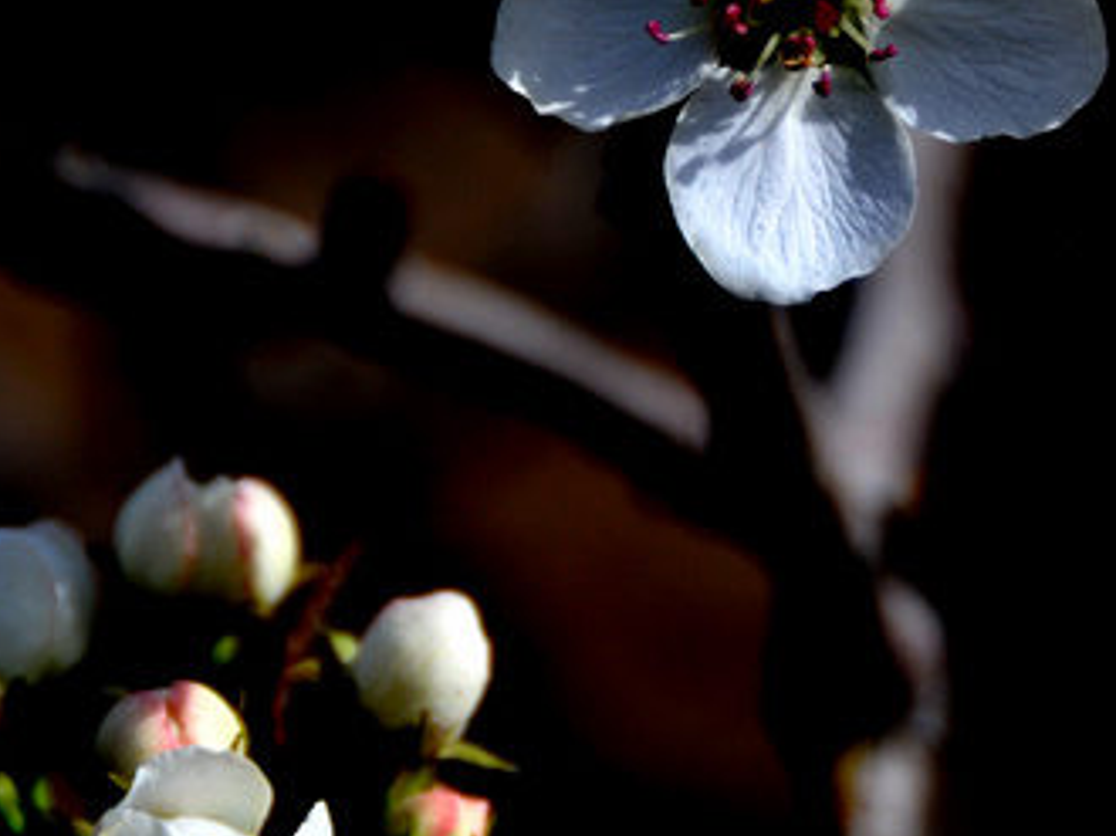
Question: Tell me if the white petal near (789, 184) would slide into a 0.03 m opening without touching the sides. Return a boolean.
Answer: true

Question: Compute the depth of the white petal near (789, 184) in camera coordinates. A rough figure will do. Reply in plain English.
Answer: In this image, the depth of the white petal near (789, 184) is roughly 0.13 m.

